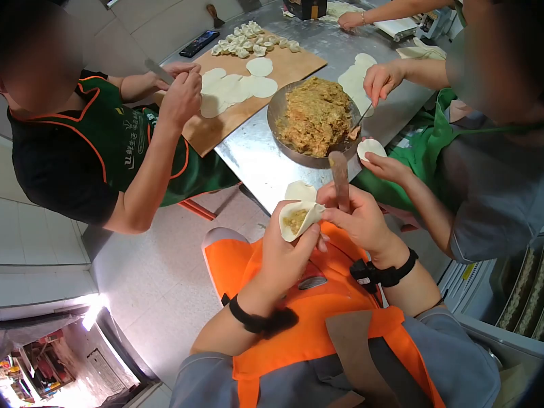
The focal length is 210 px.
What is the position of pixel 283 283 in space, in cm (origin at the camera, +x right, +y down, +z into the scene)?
(1.6, 10.8, 27.1)

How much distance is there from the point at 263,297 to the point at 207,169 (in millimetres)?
462

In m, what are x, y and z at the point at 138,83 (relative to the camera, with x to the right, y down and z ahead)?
(-0.364, -0.340, 0.420)

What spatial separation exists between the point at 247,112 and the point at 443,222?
542mm

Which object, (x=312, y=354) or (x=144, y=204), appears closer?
(x=312, y=354)

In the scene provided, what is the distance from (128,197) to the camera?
1.176 ft

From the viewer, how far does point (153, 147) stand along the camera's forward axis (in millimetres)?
365

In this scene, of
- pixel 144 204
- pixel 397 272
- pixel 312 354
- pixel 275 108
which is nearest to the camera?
pixel 312 354

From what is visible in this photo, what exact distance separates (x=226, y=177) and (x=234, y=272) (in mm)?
363

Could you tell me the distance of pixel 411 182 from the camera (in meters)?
0.37

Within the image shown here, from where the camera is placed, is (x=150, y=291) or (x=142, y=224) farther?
(x=150, y=291)

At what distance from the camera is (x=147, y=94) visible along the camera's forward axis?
44.7 centimetres

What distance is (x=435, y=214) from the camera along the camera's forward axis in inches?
13.63

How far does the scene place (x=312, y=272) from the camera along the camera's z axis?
445 mm

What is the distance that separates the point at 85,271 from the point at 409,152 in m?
1.98

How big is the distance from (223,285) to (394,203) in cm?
55.6

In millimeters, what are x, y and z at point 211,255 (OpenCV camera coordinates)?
(-185, 157, 612)

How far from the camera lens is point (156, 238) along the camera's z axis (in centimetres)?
110.2

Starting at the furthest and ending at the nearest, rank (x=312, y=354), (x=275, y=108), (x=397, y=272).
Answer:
(x=275, y=108) > (x=397, y=272) > (x=312, y=354)

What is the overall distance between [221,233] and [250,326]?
43.7cm

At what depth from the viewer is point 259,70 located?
0.52 metres

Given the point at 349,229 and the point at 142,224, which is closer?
the point at 349,229

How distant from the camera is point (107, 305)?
3.282 feet
